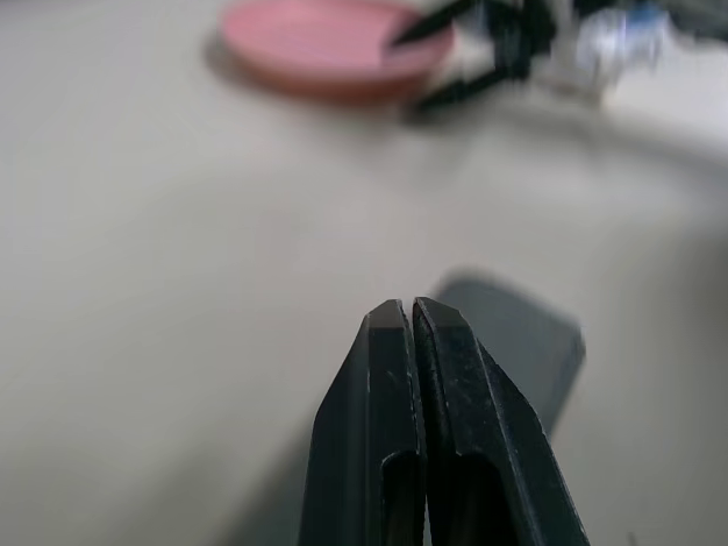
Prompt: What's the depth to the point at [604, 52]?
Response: The point at [604, 52] sits about 0.335 m away.

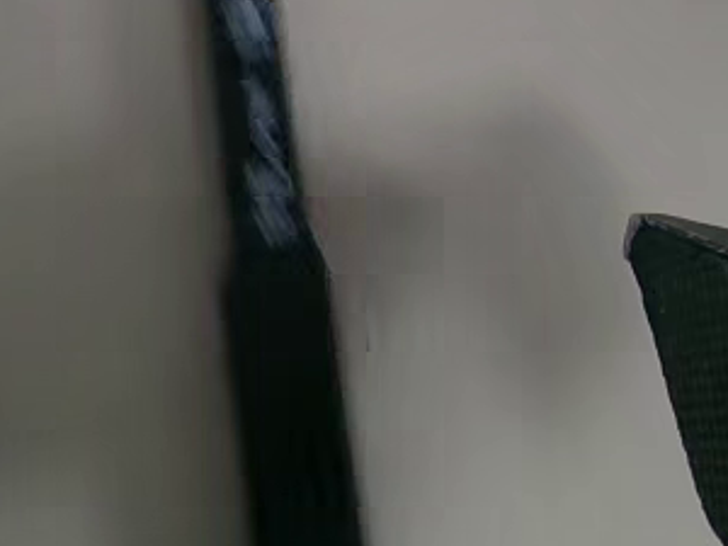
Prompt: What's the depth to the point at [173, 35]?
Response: The point at [173, 35] sits about 0.118 m away.

